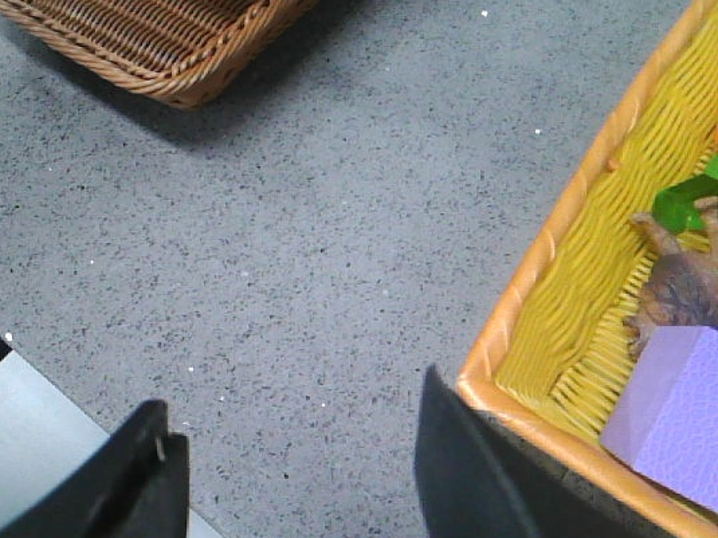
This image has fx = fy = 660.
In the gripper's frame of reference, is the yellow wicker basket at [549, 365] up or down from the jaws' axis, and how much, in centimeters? down 8.2 cm
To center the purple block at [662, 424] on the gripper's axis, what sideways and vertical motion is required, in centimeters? right 13.5 cm / down 7.1 cm
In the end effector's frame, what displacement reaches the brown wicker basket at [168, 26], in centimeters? left 8.7 cm / up 6.3 cm / forward 39.6 cm
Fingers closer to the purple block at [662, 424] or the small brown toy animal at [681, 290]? the purple block
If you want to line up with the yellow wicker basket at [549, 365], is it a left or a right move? right
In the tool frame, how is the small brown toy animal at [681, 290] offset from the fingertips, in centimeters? right 17.6 cm / down 4.8 cm / forward 18.3 cm
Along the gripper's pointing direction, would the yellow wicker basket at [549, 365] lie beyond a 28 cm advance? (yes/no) no
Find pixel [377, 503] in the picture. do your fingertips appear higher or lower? higher
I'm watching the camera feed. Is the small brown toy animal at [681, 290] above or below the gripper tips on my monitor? above
